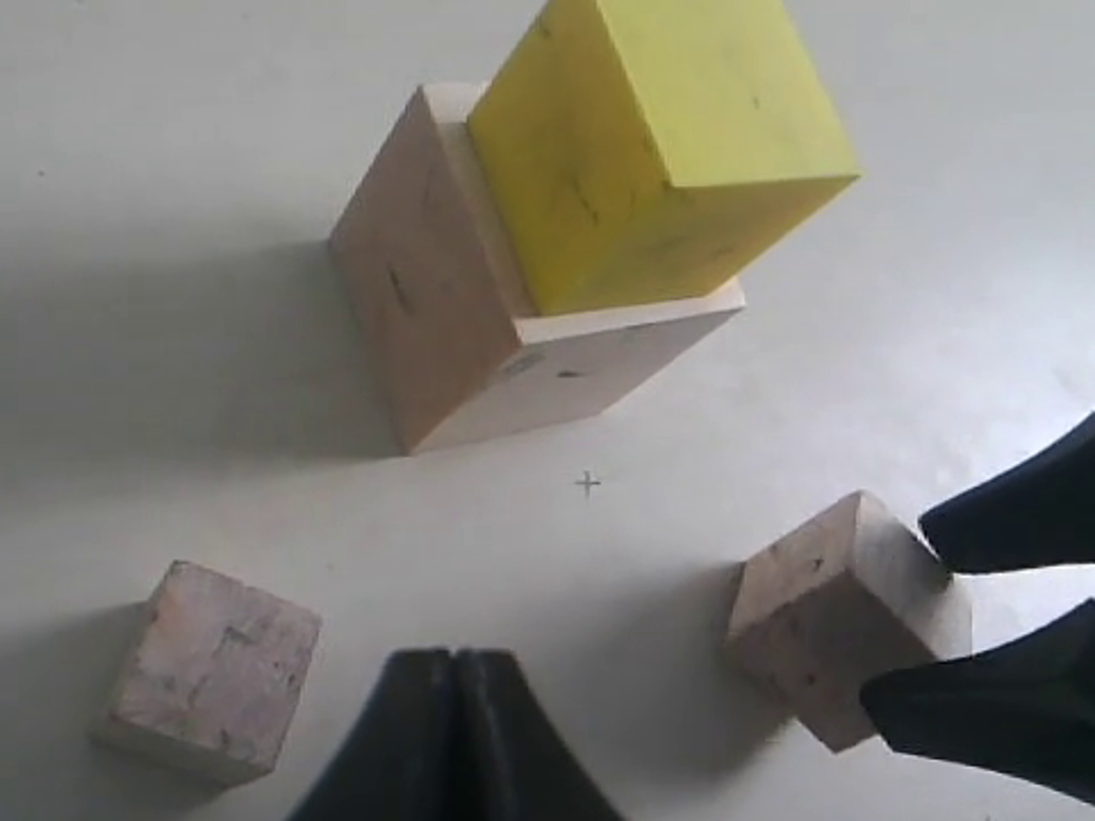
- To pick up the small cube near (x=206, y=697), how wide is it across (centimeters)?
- 3.9cm, roughly.
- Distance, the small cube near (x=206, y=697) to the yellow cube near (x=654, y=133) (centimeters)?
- ~16.0cm
